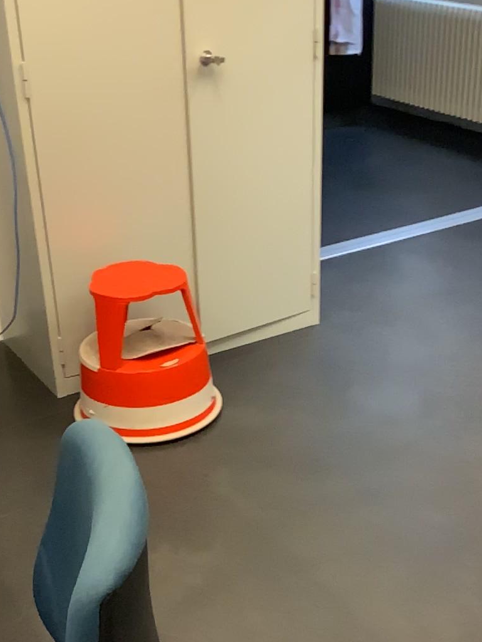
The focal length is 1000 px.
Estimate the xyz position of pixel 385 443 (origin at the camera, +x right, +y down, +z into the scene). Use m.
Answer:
(0.41, 0.35, 2.80)

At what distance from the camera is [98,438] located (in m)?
1.12

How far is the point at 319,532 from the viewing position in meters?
2.42

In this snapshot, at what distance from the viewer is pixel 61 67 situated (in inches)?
108

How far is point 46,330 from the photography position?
3103 millimetres

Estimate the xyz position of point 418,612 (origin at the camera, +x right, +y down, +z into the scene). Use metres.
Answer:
(0.39, 0.64, 2.14)

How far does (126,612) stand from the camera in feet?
3.44

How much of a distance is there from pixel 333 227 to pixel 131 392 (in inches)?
76.0

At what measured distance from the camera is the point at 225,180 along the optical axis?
10.4ft

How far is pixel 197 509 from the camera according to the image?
2.54 m

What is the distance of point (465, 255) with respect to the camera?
4.15 meters

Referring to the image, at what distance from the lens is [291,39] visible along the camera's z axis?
3130 millimetres

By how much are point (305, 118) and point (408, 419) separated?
1054 mm

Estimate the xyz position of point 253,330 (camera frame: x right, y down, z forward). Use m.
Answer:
(0.04, 0.03, 3.42)
